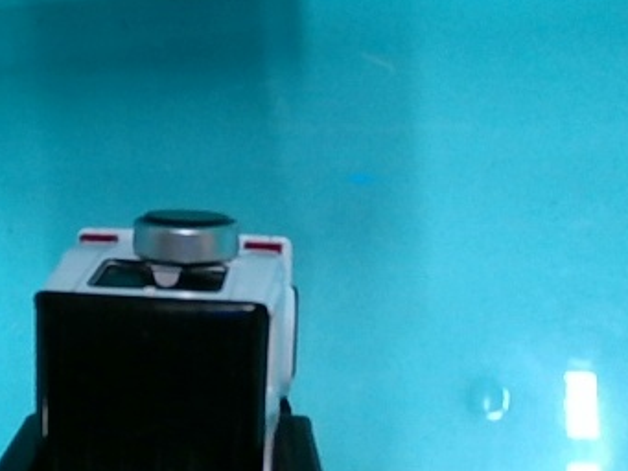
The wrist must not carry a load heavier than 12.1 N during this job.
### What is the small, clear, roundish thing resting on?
It is resting on the turquoise surface.

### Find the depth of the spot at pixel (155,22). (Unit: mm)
210 millimetres

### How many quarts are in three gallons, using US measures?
12 quarts

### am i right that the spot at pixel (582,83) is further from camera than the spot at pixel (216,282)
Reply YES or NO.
YES

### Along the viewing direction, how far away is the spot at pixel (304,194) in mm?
214 millimetres

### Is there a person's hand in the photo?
No, there is no hand in view.

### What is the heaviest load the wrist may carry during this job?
The wrist may carry at most 12.1 N.

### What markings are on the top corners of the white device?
Small red bars

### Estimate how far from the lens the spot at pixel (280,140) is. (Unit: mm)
212 millimetres

